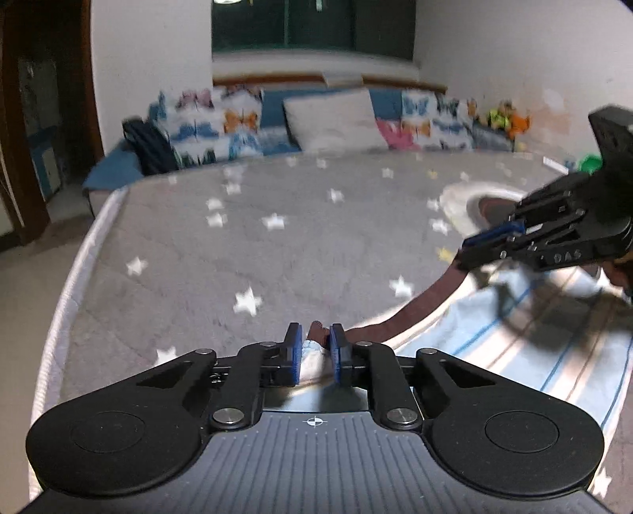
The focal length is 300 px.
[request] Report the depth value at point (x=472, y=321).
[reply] Estimated at 18.5 cm.
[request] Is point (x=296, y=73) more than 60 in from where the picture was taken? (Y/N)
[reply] Y
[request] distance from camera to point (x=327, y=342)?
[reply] About 16.5 cm.
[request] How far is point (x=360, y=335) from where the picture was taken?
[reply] Looks like 17.5 cm.
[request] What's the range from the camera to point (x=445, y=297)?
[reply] The camera is 20.7 cm from point (x=445, y=297).
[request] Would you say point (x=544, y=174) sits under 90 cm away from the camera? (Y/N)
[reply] Y
